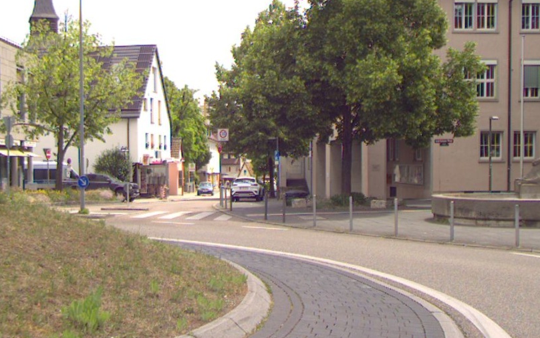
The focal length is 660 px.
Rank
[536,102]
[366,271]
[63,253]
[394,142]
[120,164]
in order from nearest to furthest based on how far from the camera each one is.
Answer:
1. [63,253]
2. [366,271]
3. [536,102]
4. [394,142]
5. [120,164]

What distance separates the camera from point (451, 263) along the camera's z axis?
11.7m

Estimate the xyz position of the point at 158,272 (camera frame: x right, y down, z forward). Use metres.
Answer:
(-1.23, 1.08, 7.07)

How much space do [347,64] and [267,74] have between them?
10.5 feet

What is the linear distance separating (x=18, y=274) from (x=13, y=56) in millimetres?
33091

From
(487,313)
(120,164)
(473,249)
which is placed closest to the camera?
(487,313)

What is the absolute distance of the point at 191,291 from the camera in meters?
6.70

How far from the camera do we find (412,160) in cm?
4006

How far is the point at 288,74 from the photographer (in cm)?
2642

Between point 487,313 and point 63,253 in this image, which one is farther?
point 487,313

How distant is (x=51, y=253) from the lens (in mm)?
6525

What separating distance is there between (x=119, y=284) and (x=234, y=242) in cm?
751

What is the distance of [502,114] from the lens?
3790 cm

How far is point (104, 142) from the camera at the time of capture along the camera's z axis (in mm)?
50733

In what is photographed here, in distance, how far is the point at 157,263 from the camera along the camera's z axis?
7520 mm

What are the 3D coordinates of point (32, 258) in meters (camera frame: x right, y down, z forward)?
(-2.32, 0.84, 6.22)

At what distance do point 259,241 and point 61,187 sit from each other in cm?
2282

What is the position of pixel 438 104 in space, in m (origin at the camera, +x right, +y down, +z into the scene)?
(7.18, -2.68, 29.31)

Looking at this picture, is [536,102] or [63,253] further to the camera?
[536,102]

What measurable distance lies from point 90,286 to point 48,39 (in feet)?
106

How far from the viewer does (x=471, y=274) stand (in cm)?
1037

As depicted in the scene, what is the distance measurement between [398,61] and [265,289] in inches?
753
